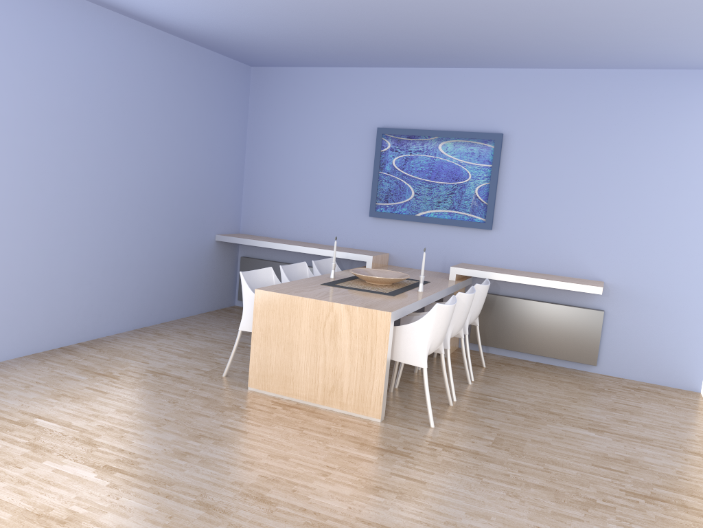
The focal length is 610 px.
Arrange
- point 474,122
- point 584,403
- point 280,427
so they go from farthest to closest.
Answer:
point 474,122
point 584,403
point 280,427

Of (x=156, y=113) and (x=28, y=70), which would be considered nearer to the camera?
(x=28, y=70)

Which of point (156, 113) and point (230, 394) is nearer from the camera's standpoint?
point (230, 394)

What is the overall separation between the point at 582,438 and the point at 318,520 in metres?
2.06

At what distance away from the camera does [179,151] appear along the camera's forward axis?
19.2 ft

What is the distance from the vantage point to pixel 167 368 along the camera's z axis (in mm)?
4568

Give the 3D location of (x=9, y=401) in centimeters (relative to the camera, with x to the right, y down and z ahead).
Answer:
(-206, 83, 368)

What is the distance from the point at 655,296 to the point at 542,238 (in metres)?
1.08

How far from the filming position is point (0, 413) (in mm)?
3499

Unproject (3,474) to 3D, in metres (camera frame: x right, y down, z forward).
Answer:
(-1.62, 0.98, 2.83)

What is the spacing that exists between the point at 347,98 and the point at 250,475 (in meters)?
4.32

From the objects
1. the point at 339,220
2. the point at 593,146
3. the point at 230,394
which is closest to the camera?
the point at 230,394

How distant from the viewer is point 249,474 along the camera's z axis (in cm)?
305

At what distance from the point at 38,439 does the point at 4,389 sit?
2.83 ft

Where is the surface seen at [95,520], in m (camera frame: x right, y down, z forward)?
(-1.07, 1.06, 2.53)

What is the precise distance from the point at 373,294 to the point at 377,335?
0.60 metres

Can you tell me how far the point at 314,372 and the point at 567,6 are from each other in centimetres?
282

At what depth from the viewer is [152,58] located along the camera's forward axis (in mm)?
5357

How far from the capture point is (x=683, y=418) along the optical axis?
14.8ft

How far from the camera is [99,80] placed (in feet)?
16.0

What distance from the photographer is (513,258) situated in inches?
227

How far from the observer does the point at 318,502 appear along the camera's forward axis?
9.30 feet
